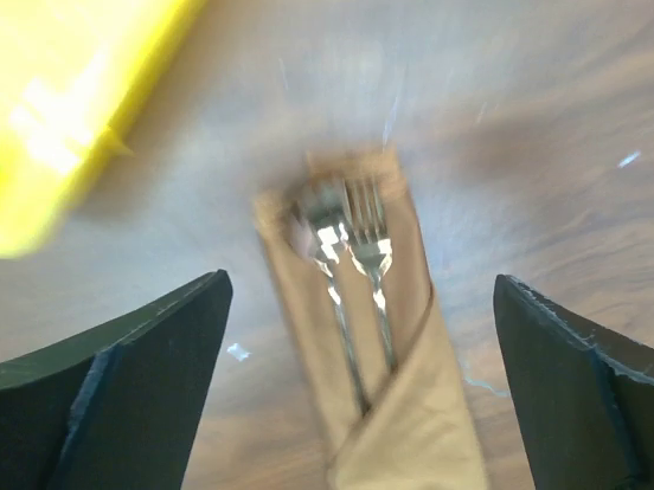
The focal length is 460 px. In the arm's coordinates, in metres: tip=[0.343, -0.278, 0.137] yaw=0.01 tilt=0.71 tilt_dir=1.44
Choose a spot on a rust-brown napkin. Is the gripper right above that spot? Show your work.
Rust-brown napkin: at (416, 442)
Going straight down, the gripper lands at: (343, 221)
Gap right in the image ~ 0.047 m
Gap up in the image ~ -0.149 m
Image right, in the arm's axes = (cos(yaw), sin(yaw)) = (cos(0.01), sin(0.01)) = (1.000, 0.010)
Image up, in the arm's axes = (-sin(yaw), cos(yaw)) = (-0.010, 1.000)
Move = gap right * image right + gap up * image up = 0.047 * (1.000, 0.010) + (-0.149) * (-0.010, 1.000) = (0.048, -0.149) m
New position = tip + move = (0.343, -0.278) + (0.048, -0.149) = (0.391, -0.427) m
Length of the move = sqrt(0.048**2 + (-0.149)**2) = 0.157 m
Lined up (within 0.02 m)? 0.157 >= 0.02, so no
